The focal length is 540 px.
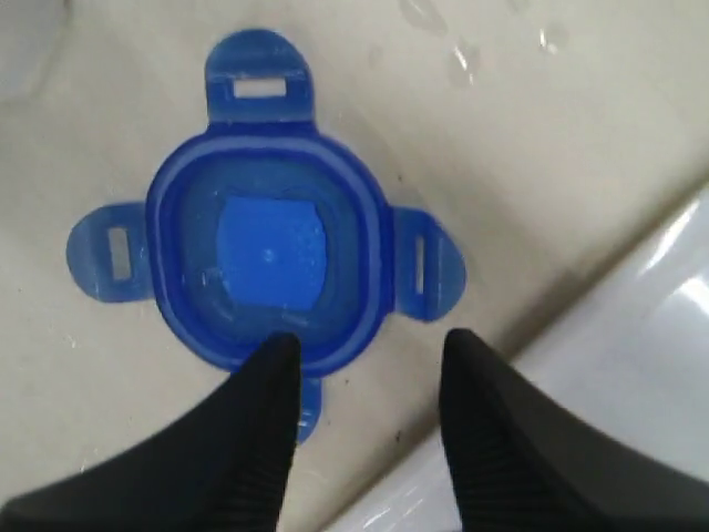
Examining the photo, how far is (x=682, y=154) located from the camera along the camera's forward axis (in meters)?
0.154

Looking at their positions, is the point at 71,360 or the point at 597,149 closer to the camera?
the point at 597,149

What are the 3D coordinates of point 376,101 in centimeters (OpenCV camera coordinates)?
(0.7, -4.4, 16.8)

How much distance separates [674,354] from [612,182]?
0.056 meters

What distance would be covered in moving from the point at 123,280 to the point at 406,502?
12.9 cm

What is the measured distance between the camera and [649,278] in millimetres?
163

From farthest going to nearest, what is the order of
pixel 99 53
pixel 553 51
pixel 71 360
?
pixel 71 360, pixel 99 53, pixel 553 51

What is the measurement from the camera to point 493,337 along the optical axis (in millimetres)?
178

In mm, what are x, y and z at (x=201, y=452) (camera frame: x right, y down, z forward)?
(-19, 26, 69)

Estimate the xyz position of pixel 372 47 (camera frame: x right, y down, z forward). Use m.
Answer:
(0.006, -0.059, 0.164)

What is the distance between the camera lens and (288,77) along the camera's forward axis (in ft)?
0.561

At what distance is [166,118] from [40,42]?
5.0cm

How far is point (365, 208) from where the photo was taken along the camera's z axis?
173mm

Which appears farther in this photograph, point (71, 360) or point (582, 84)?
point (71, 360)

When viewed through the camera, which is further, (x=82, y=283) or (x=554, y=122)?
(x=82, y=283)

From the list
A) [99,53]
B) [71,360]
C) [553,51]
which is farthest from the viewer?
[71,360]

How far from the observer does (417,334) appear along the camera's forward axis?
0.183m

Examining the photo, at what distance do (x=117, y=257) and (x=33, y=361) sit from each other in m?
0.062

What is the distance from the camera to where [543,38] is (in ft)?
0.507

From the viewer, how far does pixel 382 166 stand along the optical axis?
0.172 metres

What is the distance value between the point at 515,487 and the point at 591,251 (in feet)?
0.362

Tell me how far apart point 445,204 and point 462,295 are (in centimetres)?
3.0

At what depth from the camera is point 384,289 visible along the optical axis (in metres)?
0.179
